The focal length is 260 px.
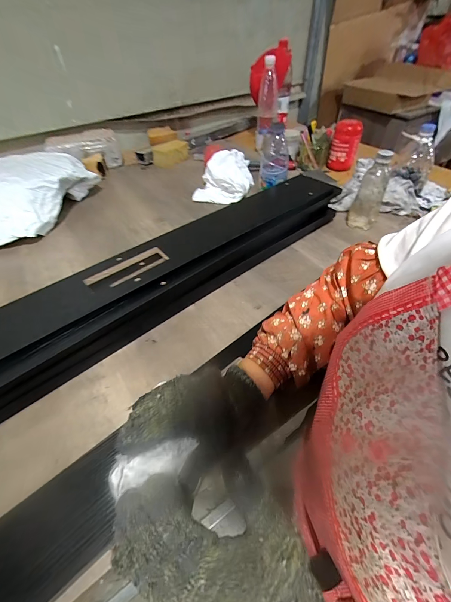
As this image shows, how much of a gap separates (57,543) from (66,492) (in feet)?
0.144

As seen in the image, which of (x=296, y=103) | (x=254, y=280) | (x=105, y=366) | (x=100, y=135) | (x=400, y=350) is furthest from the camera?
(x=296, y=103)

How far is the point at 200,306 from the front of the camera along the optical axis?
49.1 centimetres

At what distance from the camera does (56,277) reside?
577mm

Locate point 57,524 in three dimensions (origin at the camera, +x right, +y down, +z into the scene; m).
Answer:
(-0.182, 0.242, 0.285)

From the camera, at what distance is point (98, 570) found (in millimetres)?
261

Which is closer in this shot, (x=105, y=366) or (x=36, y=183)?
(x=105, y=366)

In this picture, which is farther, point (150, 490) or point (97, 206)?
point (97, 206)

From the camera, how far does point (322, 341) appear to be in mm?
309

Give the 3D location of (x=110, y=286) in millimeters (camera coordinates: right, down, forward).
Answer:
(-182, -23, 414)

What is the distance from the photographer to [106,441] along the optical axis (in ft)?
1.086

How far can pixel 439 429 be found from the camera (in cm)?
15.9

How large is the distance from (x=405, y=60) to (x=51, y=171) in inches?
79.09

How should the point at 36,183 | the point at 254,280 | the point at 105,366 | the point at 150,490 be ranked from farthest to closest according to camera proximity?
the point at 36,183, the point at 254,280, the point at 105,366, the point at 150,490

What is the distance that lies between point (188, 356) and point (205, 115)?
1363 millimetres

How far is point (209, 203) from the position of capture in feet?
2.515

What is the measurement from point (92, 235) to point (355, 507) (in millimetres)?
714

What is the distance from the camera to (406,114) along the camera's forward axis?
56.49 inches

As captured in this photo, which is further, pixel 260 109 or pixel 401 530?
pixel 260 109

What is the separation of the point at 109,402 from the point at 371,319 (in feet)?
1.163

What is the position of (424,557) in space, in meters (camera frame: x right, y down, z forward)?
(0.102, 0.132, 0.135)

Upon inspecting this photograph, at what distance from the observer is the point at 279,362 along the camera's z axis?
304mm

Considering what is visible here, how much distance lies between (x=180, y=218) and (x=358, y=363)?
2.069 feet
